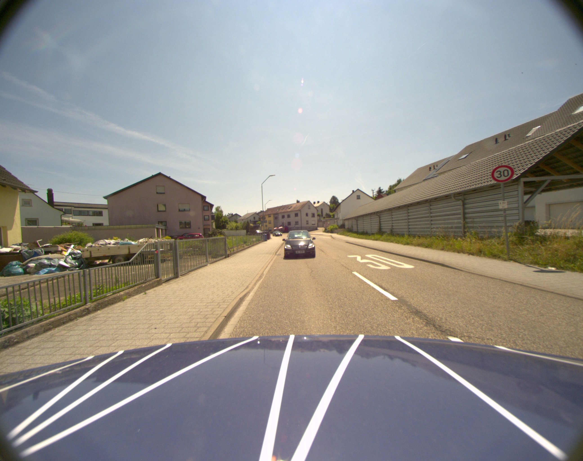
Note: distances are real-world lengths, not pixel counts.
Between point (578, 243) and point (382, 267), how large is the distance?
5393 millimetres

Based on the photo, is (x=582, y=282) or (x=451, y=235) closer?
(x=582, y=282)

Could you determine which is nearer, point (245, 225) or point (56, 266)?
point (56, 266)

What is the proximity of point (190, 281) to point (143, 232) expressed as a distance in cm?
2198

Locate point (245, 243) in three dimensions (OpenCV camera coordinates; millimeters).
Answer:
(-5635, 1242, 24559)

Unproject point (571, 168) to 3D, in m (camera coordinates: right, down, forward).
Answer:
(13.29, -3.06, 9.77)

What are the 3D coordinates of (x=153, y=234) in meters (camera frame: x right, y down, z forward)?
(-16.49, 0.17, 24.19)

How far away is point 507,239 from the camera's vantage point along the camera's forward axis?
7.33 metres

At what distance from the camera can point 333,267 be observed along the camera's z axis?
8.77 metres

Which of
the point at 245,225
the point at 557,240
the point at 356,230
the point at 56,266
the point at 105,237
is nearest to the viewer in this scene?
the point at 557,240

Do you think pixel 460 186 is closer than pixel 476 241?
No

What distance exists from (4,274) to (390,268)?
51.9 ft

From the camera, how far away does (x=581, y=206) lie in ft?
54.1

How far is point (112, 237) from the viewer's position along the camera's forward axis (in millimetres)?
22673

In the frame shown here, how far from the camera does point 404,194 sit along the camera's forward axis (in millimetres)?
19499

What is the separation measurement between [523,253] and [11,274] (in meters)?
19.7

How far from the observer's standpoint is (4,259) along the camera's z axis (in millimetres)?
9565

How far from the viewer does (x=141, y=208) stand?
31.7m

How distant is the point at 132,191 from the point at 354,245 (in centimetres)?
3372

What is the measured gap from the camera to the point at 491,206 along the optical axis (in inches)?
368

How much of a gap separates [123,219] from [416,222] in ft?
125

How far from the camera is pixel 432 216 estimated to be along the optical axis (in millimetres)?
13366

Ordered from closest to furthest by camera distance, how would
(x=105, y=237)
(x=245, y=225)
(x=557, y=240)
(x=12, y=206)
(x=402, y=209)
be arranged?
(x=557, y=240) → (x=12, y=206) → (x=402, y=209) → (x=105, y=237) → (x=245, y=225)
